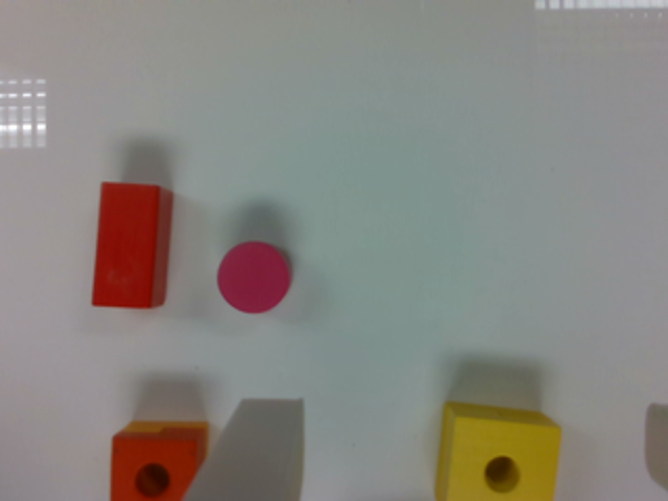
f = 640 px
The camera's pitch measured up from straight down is 2°.
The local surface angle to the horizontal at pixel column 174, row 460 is 3°.
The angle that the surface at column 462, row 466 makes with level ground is 2°.
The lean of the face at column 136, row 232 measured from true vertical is 88°.
